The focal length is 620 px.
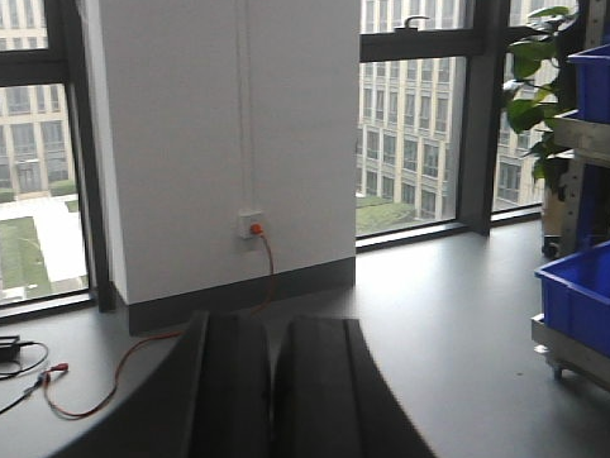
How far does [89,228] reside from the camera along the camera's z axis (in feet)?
6.725

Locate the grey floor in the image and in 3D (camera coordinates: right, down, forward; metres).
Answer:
(461,365), at (0.448, 0.391, 1.858)

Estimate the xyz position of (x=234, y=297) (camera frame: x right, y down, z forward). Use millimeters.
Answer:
(-240, 237, 2143)

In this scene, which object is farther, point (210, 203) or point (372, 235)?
point (372, 235)

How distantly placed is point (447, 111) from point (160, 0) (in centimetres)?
148.2

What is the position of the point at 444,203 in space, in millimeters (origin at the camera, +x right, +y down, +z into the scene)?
(642, -121, 2953)

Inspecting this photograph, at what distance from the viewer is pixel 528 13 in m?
2.739

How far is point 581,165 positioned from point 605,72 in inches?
11.24

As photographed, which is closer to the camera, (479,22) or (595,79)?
(595,79)

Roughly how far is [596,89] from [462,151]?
1.440 m

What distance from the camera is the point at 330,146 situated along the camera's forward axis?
219.3 cm

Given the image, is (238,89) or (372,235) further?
(372,235)

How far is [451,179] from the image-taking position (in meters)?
2.910

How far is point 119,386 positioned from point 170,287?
394 millimetres

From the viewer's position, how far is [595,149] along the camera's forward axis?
4.804ft

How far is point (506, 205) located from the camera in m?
3.034

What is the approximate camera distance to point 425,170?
2.858 metres

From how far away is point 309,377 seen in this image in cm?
8.9
